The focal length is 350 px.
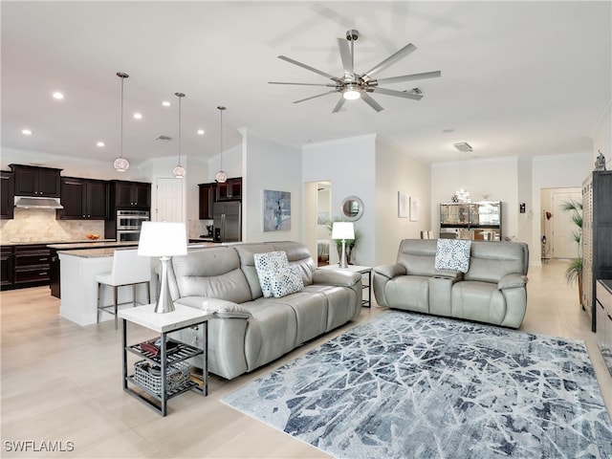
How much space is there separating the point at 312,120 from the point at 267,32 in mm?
2800

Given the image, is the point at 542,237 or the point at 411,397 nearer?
the point at 411,397

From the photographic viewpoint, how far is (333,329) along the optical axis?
396cm

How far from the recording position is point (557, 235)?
1152 centimetres

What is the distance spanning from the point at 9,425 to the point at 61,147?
6.64 metres

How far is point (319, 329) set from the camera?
143 inches

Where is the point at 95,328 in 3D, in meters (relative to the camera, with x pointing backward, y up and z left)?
(-4.16, -1.17, 2.49)

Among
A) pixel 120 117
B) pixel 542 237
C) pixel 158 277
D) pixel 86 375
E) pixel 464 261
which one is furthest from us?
pixel 542 237

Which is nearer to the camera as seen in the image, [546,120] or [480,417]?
[480,417]

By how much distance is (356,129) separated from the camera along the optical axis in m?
6.55

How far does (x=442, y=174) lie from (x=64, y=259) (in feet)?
30.5

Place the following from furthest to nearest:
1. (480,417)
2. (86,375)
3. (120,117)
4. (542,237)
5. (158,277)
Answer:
(542,237), (120,117), (158,277), (86,375), (480,417)

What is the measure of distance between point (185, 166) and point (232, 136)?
2132 millimetres

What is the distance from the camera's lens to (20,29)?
10.1 feet

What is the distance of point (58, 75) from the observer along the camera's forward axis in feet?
13.3

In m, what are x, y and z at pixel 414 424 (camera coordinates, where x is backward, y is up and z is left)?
(-2.18, -1.20, -0.67)

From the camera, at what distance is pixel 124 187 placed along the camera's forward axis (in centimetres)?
830

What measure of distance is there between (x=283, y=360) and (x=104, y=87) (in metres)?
3.97

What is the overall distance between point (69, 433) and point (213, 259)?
1.74 m

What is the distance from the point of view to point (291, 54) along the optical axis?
3598mm

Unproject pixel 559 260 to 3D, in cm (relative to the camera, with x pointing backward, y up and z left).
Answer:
(-1104, -97, -796)

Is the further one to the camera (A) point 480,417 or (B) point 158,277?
(B) point 158,277

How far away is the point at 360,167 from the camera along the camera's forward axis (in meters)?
7.11
